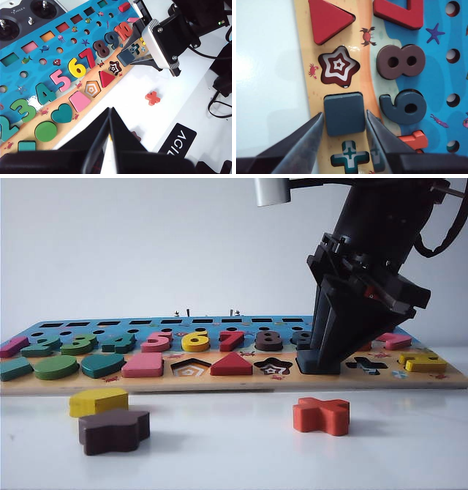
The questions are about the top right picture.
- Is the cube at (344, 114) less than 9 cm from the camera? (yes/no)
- no
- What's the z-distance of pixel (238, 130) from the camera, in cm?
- 13 cm
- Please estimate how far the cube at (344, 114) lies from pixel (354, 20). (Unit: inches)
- 3 in
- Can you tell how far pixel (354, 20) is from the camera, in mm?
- 130 mm
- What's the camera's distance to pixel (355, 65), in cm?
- 14 cm
